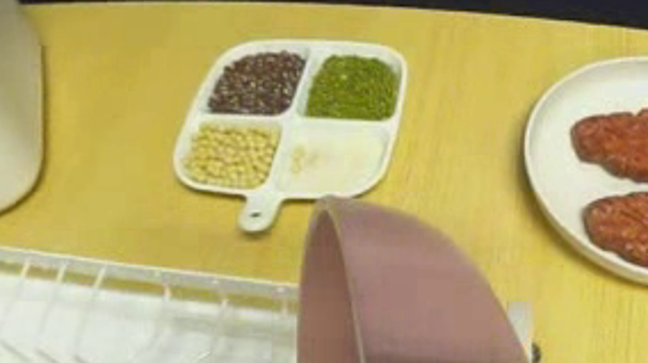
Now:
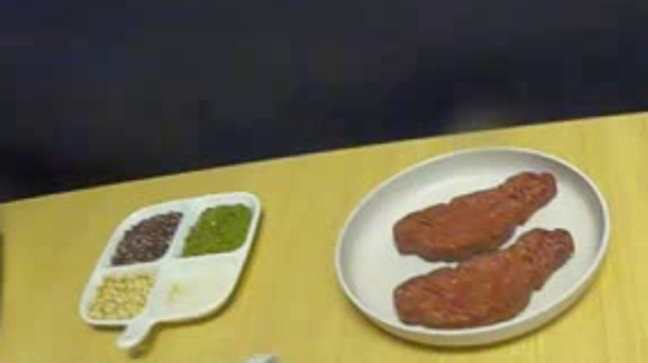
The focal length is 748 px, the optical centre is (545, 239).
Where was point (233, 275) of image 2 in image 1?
[382, 151]
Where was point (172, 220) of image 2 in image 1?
[289, 64]
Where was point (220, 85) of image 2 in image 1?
out of view
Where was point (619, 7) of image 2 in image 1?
out of view
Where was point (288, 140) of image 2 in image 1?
out of view
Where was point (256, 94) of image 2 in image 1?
out of view
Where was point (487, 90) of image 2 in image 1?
out of view
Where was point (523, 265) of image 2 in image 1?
out of view
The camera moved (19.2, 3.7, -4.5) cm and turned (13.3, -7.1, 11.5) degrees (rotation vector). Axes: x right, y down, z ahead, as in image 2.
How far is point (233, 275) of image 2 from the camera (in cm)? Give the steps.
Same point in image 1: (382, 151)
Lens distortion: too large to triangulate
Depth ≈ 54.3 cm
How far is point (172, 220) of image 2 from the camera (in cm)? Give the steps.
Same point in image 1: (289, 64)
Lens distortion: too large to triangulate
Depth ≈ 61.1 cm
